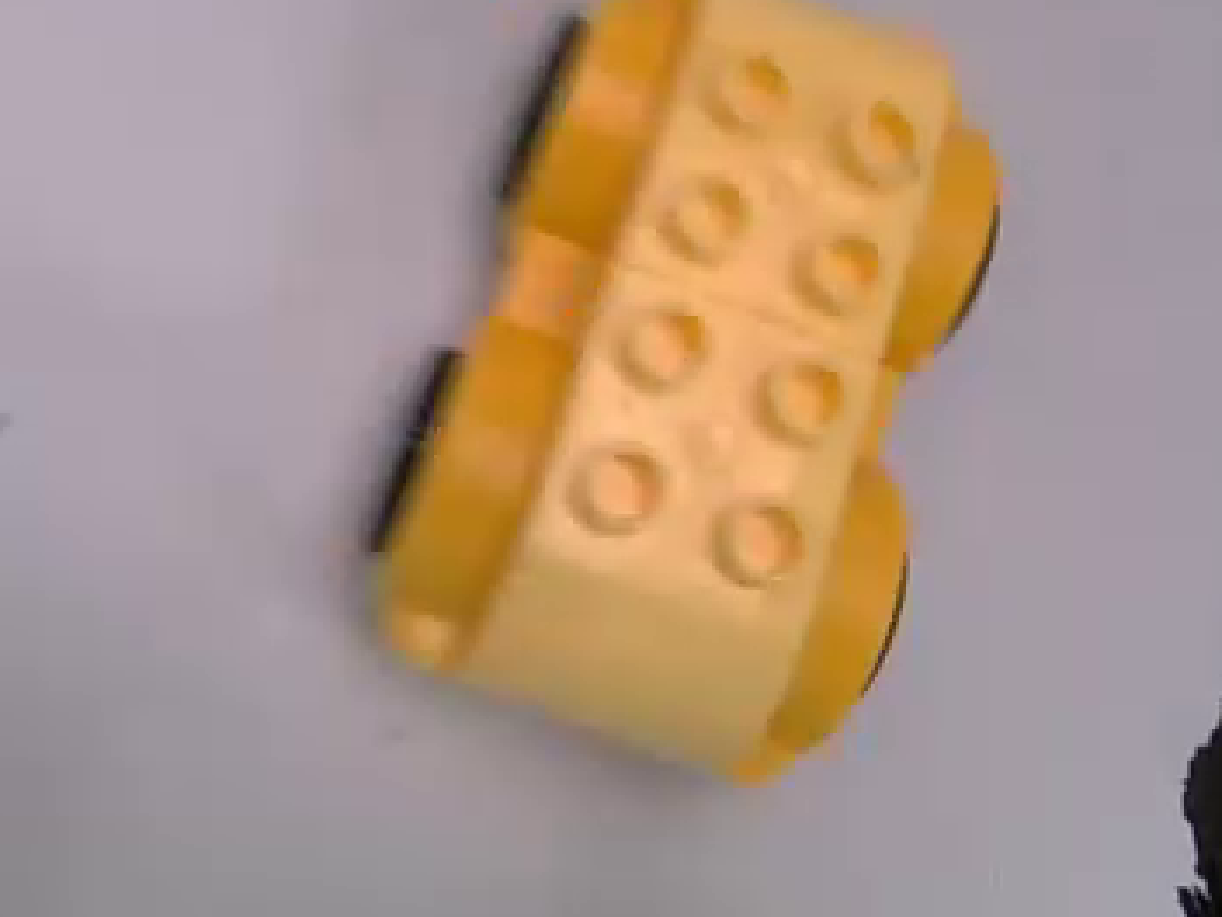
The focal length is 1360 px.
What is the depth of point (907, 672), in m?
0.177
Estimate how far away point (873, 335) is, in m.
0.148
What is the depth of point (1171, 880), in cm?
17.6
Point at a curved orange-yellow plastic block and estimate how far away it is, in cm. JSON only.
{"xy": [647, 540], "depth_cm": 13.5}
